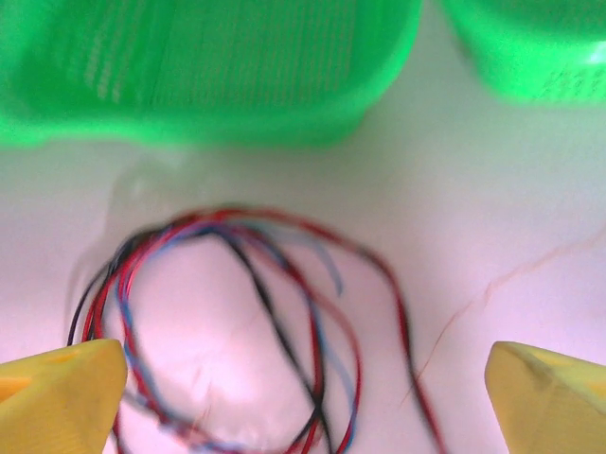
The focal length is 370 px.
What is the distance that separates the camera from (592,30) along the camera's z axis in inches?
5.61

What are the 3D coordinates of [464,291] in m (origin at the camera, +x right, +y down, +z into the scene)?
(0.097, 0.039, 0.220)

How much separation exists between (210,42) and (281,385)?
27.8cm

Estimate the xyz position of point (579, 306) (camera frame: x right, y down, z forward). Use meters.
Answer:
(0.154, 0.044, 0.204)

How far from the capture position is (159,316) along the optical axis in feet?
0.875

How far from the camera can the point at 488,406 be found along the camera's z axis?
203 mm

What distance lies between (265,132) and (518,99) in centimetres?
16.8

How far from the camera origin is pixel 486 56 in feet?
0.584

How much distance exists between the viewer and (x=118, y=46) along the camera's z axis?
0.992ft

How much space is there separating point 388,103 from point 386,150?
0.037m

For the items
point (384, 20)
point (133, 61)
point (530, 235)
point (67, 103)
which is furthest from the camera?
point (133, 61)

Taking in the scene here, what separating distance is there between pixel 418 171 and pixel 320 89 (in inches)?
3.78

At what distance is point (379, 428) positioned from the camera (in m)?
0.214

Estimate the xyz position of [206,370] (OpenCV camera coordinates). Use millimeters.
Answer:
(-63, 96, 248)

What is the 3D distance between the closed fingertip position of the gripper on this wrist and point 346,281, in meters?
0.148

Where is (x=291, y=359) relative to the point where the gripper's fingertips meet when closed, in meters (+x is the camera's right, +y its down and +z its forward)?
(-0.008, 0.051, 0.142)

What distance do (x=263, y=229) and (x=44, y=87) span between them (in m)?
0.177

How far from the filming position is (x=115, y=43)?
299 mm

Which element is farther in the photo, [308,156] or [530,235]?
[308,156]

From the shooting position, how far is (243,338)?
0.811 ft

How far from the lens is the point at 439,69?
0.260 metres

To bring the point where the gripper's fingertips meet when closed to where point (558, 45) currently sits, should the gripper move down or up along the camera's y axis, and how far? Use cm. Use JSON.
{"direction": "up", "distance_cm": 10.5}

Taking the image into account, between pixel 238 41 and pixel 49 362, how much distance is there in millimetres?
295

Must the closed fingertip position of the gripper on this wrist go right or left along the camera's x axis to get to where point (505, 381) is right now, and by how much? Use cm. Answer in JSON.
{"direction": "right", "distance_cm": 4.7}

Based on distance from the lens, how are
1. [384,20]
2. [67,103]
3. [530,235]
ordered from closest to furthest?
1. [384,20]
2. [530,235]
3. [67,103]

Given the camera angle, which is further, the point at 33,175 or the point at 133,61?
the point at 33,175
